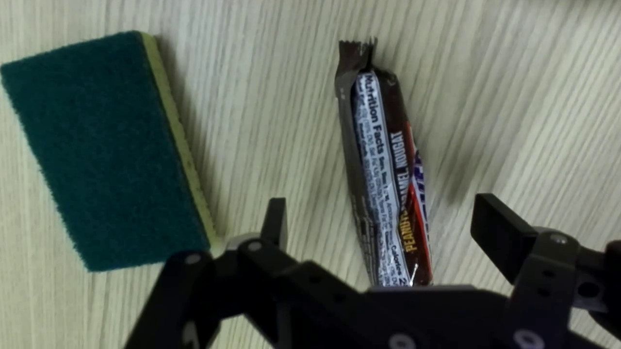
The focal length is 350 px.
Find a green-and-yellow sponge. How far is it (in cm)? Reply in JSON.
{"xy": [102, 155], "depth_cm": 16.6}
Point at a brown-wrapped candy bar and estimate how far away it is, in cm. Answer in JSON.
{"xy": [378, 169], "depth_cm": 15.0}
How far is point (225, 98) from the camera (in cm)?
17.3
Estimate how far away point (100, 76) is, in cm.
15.6
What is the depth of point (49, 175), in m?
0.170
